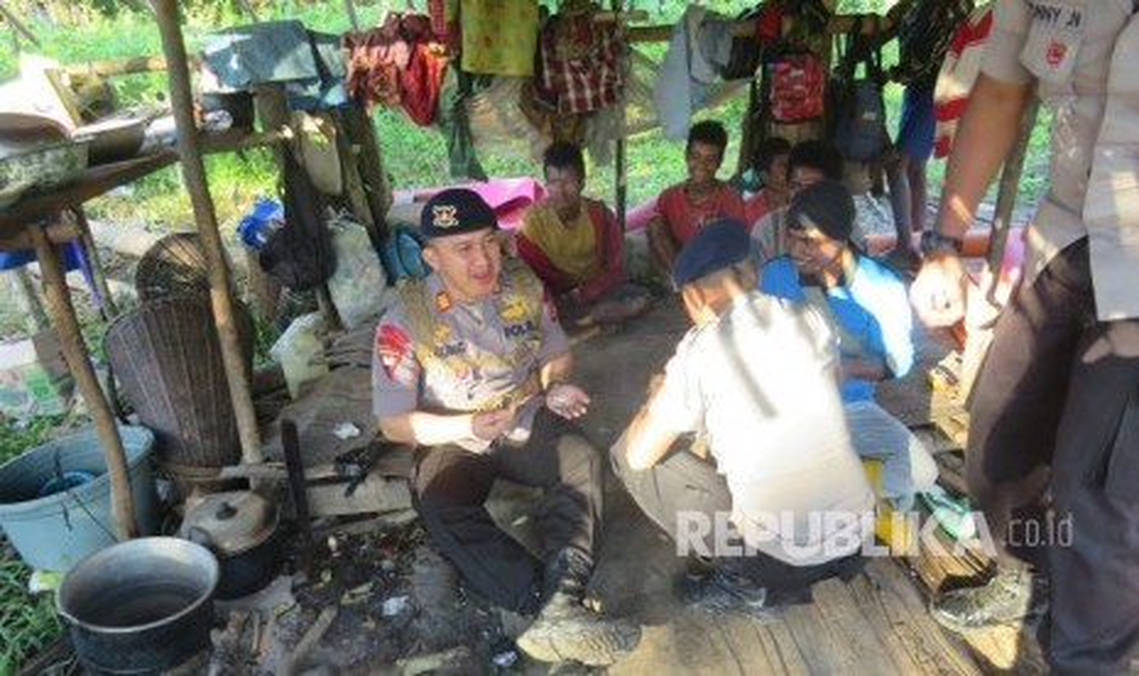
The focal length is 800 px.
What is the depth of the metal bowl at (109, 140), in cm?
327.9
